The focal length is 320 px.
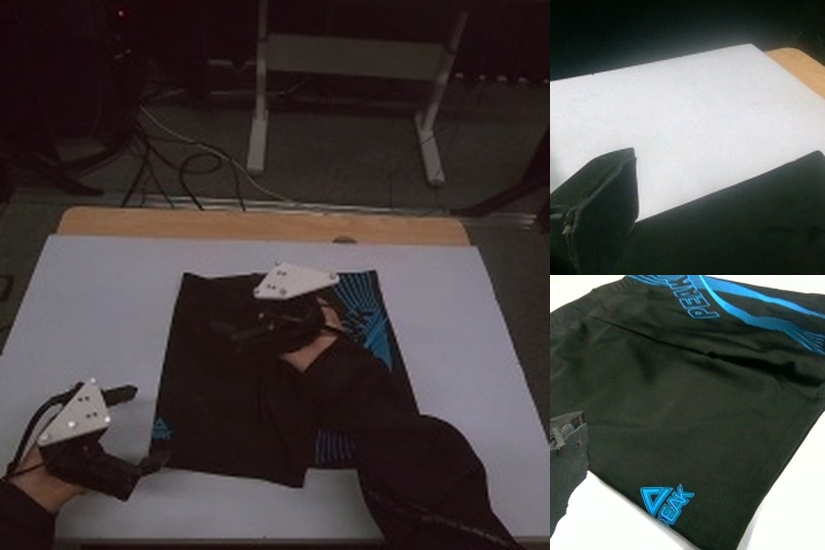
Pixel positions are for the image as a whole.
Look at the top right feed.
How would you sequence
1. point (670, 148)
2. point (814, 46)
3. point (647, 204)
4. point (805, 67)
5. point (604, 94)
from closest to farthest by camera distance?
point (647, 204)
point (670, 148)
point (604, 94)
point (805, 67)
point (814, 46)

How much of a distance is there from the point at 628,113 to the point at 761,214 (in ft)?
0.636

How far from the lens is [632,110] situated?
377 millimetres

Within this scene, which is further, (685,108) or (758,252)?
(685,108)

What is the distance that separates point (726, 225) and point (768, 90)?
0.732 ft

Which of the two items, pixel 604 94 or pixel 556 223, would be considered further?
pixel 604 94

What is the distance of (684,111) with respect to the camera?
37.5 centimetres

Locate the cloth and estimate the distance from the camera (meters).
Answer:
[815, 166], 0.280 meters

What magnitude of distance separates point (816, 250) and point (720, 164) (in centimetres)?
12.1

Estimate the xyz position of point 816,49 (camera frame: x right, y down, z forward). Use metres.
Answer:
(0.567, -0.389, 1.339)

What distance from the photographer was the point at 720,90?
0.412m

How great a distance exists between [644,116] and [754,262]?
8.19 inches

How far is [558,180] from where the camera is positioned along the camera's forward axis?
0.297 m

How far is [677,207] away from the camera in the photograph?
26.7cm

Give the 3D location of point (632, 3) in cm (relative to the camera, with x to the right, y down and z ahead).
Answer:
(-8.7, -21.8, 54.3)

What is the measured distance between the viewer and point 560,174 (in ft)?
0.992

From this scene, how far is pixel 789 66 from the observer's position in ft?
1.641

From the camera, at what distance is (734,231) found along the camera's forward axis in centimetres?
24.6
